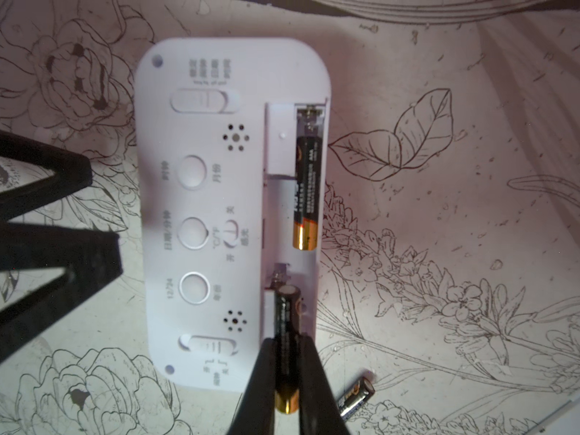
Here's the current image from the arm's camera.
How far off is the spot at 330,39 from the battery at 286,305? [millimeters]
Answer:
Around 124 mm.
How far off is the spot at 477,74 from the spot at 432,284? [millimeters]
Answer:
Around 107 mm.
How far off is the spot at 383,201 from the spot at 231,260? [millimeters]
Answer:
Around 89 mm.
